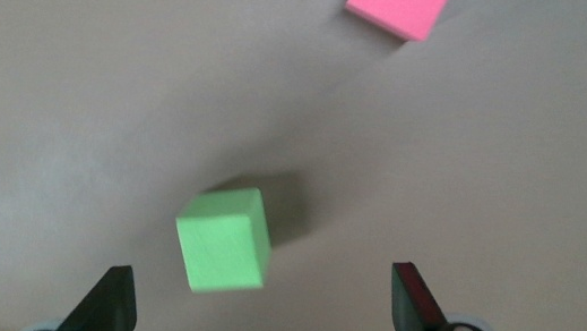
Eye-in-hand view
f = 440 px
hmm, the green block at [224, 238]... left of my hand or right?
left
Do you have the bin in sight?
nope
